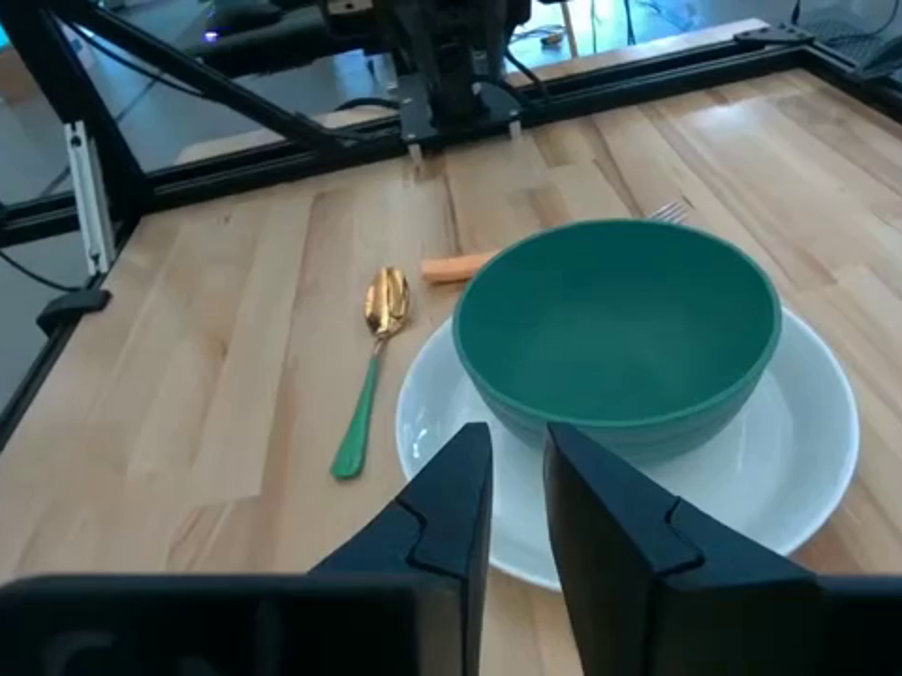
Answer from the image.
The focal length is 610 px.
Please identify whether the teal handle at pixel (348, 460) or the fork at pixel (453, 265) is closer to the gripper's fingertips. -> The teal handle
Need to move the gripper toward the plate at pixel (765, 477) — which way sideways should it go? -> Right
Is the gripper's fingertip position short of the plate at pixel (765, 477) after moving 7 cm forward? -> Yes
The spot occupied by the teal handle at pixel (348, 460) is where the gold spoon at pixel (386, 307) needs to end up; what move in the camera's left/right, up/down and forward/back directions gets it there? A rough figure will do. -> Left by 1 cm, down by 9 cm, back by 8 cm
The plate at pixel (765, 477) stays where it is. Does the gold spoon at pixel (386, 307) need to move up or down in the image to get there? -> Down
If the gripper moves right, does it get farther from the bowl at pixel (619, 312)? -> No
